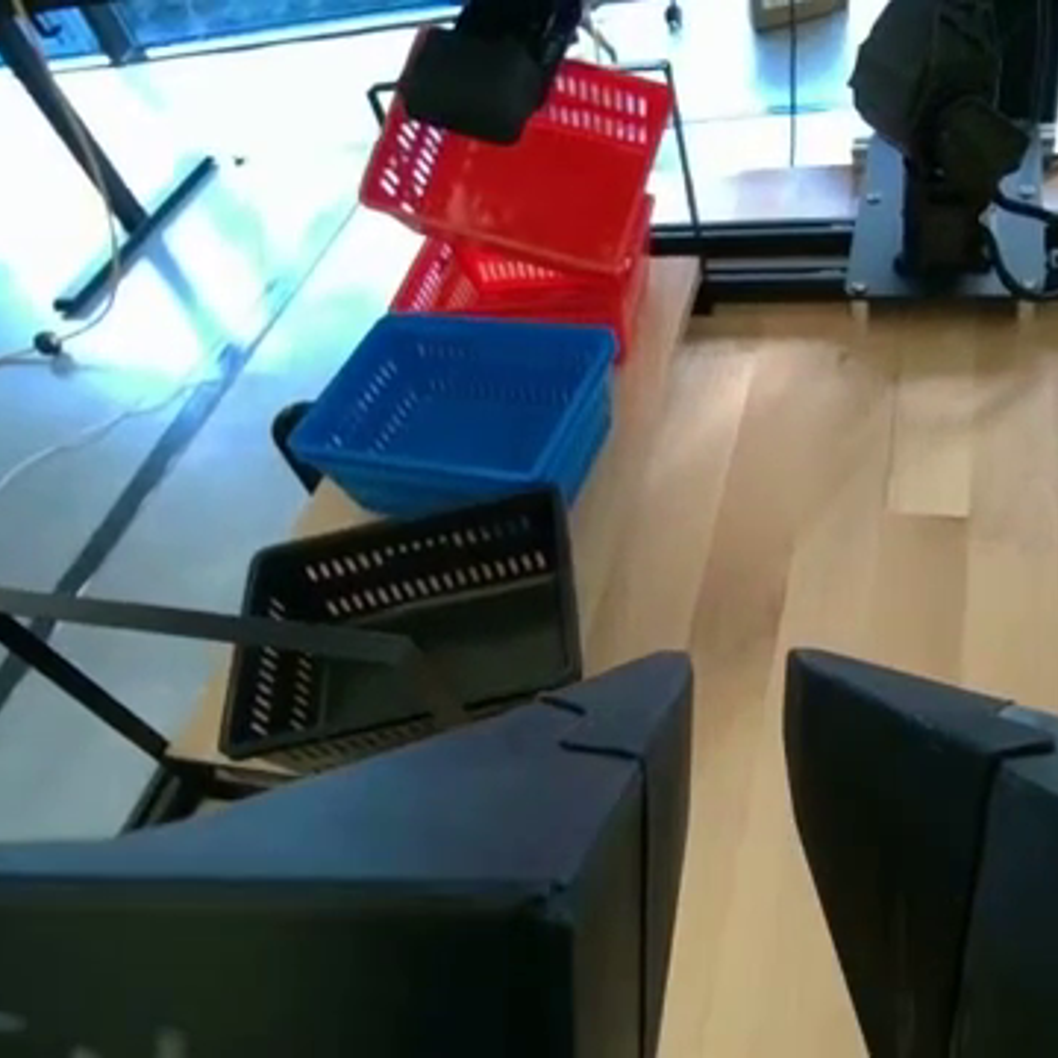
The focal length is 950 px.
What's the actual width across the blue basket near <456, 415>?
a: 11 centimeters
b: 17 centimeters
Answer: b
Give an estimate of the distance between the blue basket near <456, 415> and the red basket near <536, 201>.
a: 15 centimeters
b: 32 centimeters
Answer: a
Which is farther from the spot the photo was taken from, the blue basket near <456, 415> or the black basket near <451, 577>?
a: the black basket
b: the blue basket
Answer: b
